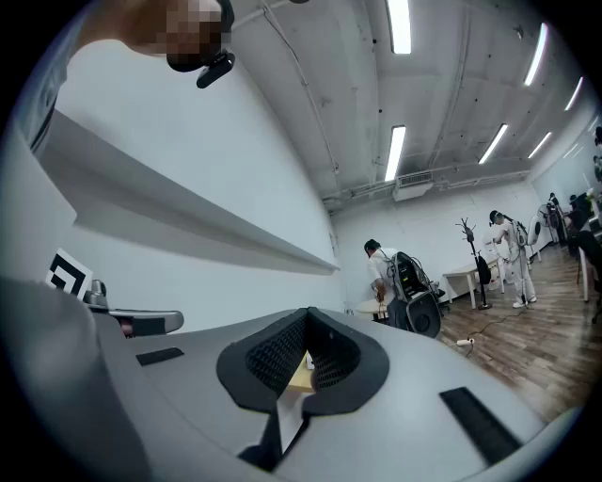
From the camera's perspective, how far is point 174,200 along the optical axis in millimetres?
355

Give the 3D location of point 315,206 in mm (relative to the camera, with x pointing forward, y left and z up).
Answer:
(2205, -180, 517)

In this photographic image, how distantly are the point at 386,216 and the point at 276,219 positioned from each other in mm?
3429

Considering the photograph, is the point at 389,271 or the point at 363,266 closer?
the point at 389,271

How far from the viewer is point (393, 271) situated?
1.15 meters

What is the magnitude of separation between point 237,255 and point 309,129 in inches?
75.74

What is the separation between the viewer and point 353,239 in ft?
11.64

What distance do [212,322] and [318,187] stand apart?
2849 millimetres

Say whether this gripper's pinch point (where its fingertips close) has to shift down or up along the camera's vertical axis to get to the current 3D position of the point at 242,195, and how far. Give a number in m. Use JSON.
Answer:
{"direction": "up", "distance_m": 0.241}

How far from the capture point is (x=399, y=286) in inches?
42.75

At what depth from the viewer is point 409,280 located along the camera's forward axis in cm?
110.0

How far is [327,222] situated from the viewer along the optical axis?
308.3cm

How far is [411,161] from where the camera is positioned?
2557 millimetres

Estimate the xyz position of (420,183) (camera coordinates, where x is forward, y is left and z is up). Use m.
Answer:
(2.568, -2.645, 1.277)

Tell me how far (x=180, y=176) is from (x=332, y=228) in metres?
3.54

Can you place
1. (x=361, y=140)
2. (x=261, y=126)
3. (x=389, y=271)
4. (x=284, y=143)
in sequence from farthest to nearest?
(x=361, y=140) > (x=284, y=143) > (x=389, y=271) > (x=261, y=126)

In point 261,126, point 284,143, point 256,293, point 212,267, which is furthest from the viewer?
point 284,143

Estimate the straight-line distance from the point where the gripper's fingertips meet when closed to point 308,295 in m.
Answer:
1.41

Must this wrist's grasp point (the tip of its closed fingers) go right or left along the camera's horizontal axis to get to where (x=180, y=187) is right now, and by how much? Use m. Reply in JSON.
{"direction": "left", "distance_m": 0.342}

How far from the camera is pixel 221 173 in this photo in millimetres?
469

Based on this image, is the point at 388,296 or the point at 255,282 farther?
the point at 388,296

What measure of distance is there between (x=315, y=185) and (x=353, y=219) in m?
1.51

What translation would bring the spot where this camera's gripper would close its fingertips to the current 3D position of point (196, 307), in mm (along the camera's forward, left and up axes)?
(295, 373, -186)

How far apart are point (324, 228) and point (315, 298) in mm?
1243

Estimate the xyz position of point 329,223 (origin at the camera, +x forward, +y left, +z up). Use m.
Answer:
(3.337, -0.607, 0.376)

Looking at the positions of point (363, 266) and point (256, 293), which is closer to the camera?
point (256, 293)

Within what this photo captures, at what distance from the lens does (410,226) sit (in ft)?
9.96
